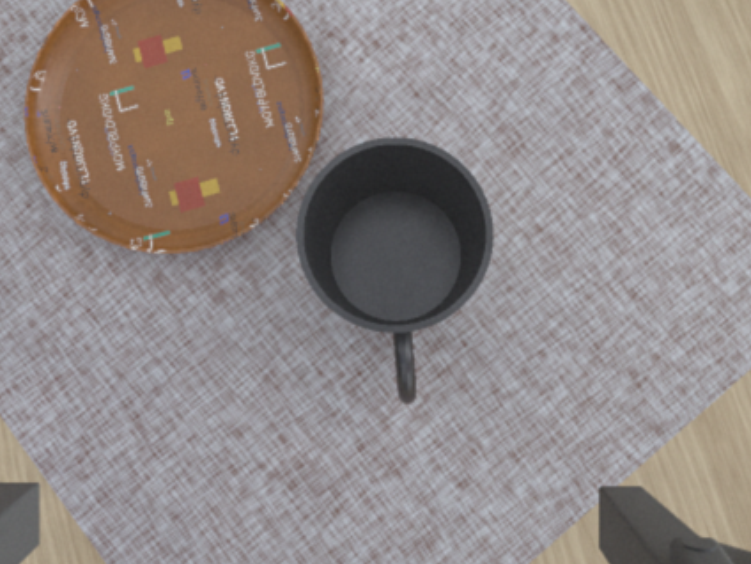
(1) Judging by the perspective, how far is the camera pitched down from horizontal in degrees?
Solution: 85°.
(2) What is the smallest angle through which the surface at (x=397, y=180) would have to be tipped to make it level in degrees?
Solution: 85°.
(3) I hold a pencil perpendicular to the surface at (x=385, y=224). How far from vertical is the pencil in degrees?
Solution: 0°.
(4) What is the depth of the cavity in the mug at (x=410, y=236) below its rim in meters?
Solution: 0.093 m.
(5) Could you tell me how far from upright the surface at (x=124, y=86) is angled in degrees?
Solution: 90°.
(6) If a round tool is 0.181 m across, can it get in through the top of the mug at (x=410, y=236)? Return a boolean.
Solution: False
